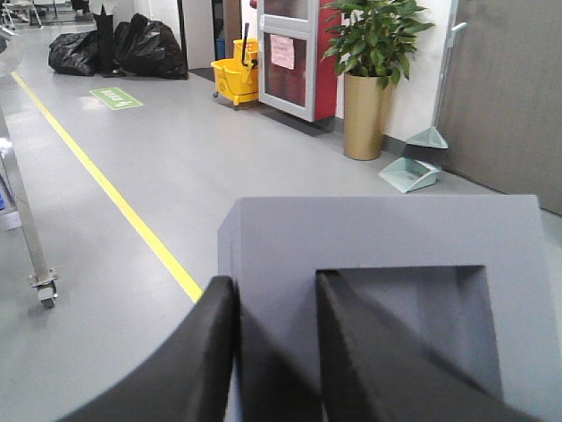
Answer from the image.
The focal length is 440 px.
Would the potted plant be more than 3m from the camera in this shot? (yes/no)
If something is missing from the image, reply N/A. No.
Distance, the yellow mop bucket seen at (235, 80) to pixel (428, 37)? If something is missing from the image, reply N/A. About 1.63m, straight-line.
